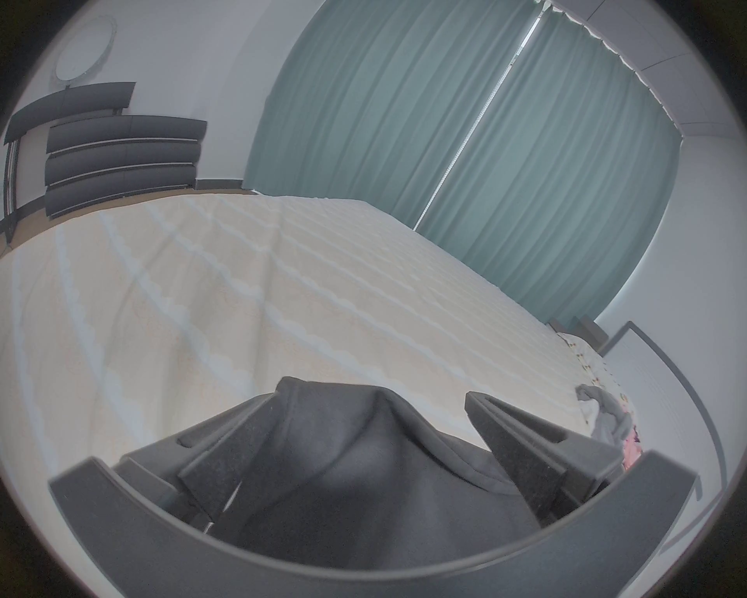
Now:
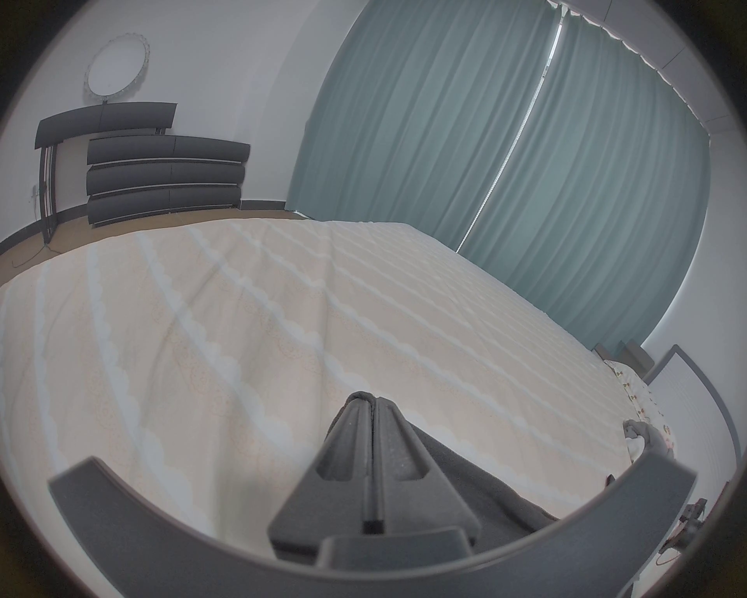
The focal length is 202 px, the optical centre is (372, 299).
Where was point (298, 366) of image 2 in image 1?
[241, 313]
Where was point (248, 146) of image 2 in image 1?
[204, 123]
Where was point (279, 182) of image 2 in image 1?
[236, 160]
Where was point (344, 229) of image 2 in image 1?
[297, 203]
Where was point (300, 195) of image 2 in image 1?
[258, 173]
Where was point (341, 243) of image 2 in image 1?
[292, 216]
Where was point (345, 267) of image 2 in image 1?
[292, 236]
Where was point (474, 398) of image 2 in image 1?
[408, 347]
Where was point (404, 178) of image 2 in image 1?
[363, 157]
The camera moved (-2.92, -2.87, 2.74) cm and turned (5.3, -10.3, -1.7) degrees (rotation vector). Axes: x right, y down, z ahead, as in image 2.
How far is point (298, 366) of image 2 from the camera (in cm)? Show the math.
Same point in image 1: (241, 313)
Lens distortion: too large to triangulate
Depth by eye ≈ 15.4 cm
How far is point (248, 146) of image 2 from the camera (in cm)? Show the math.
Same point in image 1: (204, 123)
Lens distortion: too large to triangulate
Depth by eye ≈ 118.6 cm
